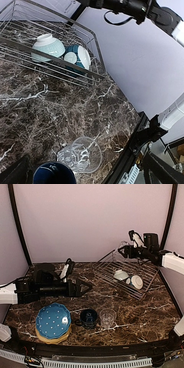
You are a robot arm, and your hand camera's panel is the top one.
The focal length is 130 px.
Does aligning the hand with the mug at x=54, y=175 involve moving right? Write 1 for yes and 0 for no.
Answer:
0
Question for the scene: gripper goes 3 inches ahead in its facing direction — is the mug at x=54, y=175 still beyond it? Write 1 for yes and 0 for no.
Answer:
1
